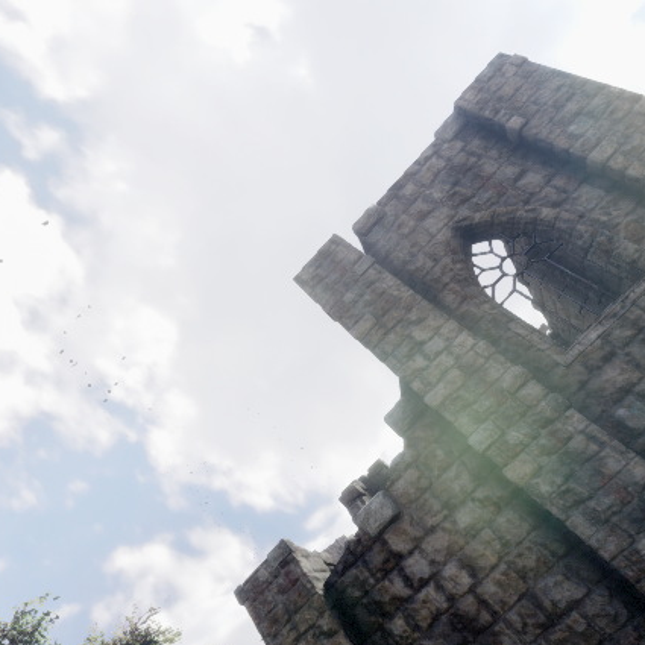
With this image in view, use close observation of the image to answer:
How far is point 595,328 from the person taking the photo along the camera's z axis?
7.69m

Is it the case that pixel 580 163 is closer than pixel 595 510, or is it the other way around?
pixel 595 510

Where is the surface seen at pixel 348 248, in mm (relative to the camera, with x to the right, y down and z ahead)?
(499, -1443, 10105)

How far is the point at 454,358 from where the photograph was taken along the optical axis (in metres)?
8.05

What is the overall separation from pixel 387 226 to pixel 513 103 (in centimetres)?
308

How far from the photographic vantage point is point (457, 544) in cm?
710

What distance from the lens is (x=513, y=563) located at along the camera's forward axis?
6690 millimetres

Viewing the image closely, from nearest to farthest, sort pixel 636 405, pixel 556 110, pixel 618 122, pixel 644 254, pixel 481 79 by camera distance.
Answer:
pixel 636 405 < pixel 644 254 < pixel 618 122 < pixel 556 110 < pixel 481 79

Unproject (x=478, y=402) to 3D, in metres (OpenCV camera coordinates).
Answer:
(2.40, 1.28, 7.55)

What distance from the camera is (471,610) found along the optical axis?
6.65 metres

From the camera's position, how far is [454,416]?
25.0ft

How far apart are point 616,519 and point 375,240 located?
21.1ft

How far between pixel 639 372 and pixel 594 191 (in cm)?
323

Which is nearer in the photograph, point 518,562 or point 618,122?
point 518,562

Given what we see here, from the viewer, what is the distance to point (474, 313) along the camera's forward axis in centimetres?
860

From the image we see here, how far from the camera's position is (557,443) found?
22.4 ft

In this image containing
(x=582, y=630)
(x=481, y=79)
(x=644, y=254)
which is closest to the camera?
(x=582, y=630)

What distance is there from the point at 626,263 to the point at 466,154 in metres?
3.69

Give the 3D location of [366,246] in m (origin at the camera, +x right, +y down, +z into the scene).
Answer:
(0.88, -1.50, 10.33)

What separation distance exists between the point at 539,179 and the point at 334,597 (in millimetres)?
8037

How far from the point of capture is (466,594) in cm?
677

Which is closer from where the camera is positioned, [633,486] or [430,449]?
[633,486]

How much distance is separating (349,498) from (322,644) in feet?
30.7
